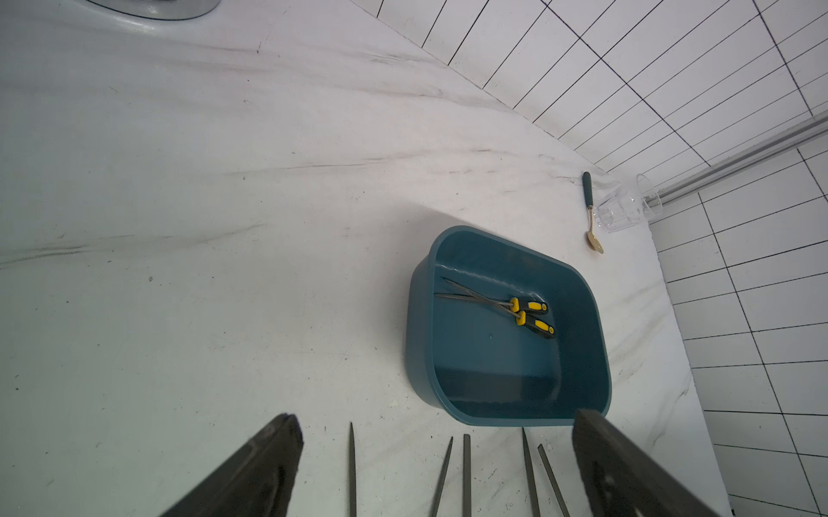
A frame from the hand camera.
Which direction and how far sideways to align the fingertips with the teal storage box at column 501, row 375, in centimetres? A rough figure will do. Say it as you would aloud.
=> right: nine centimetres
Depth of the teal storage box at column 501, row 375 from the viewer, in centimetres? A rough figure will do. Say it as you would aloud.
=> thirty-three centimetres
